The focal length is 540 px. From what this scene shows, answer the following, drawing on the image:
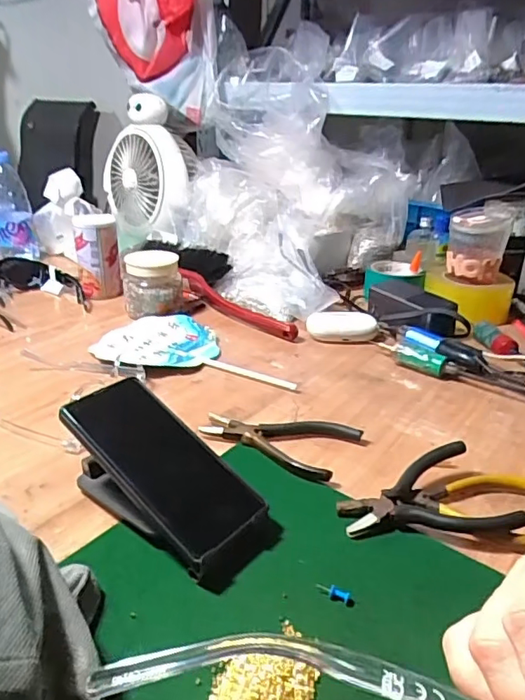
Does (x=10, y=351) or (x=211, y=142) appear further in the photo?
(x=211, y=142)

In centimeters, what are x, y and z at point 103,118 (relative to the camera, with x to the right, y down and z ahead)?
(-61.6, -89.6, 208.8)

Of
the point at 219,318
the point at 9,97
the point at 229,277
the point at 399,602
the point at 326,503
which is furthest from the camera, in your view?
the point at 9,97

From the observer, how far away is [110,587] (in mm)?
354

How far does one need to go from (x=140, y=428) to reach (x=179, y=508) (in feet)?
0.25

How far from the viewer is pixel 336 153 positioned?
98.9cm

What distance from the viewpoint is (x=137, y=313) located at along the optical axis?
0.75 meters

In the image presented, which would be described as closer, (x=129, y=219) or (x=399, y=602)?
(x=399, y=602)

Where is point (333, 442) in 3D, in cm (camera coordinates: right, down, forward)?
(6.6, 8.7, 50.6)

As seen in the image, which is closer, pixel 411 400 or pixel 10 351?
pixel 411 400

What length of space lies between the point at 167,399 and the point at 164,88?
71.7 centimetres

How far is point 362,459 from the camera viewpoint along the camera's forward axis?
48.7 centimetres

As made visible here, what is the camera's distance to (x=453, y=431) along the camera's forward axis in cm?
53.0

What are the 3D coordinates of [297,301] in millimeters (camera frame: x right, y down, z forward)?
(47, -66, 725)

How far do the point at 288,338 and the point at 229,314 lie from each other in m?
0.11

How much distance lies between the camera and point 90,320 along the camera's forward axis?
758mm

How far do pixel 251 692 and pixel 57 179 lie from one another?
1.03 m

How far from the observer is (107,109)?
6.923ft

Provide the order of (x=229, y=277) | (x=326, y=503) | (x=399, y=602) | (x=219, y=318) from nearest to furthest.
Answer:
(x=399, y=602) → (x=326, y=503) → (x=219, y=318) → (x=229, y=277)

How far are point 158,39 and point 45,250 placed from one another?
17.65 inches

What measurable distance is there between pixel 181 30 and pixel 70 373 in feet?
2.53

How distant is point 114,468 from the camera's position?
387 mm

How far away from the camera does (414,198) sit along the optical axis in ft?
3.21
